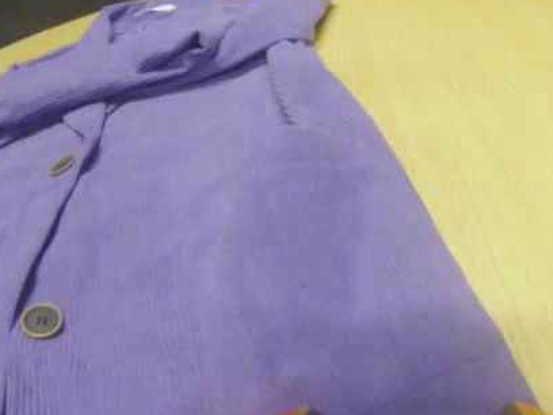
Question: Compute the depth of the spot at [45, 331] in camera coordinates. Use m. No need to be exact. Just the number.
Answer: 0.17

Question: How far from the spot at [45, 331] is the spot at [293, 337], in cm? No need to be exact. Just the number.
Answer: 12

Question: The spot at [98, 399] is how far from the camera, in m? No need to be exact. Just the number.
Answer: 0.15

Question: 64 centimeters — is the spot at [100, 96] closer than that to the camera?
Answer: Yes

